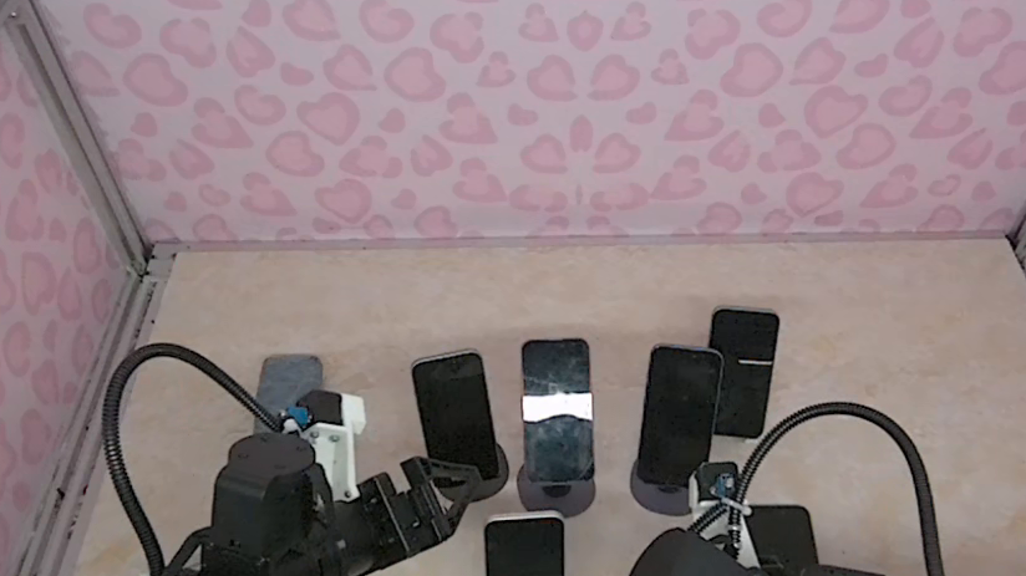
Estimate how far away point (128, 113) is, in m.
1.098
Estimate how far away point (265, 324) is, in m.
1.149
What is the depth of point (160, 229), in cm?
124.5
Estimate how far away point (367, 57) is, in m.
1.052
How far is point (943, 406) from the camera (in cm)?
108.7
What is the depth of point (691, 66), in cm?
107.1
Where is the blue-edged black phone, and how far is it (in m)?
(679, 428), 0.916 m
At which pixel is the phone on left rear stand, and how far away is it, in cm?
(455, 396), 91.3 cm
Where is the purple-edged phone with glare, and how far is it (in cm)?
(558, 402), 94.2 cm
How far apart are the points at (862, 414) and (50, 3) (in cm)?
91.2
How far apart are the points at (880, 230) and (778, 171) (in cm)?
19.0
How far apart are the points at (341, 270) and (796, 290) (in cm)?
58.4
